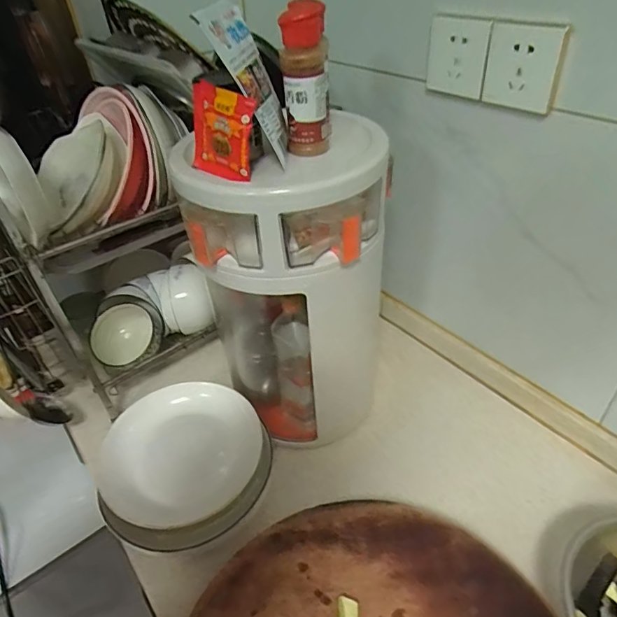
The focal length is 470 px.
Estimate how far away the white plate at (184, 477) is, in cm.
59.5
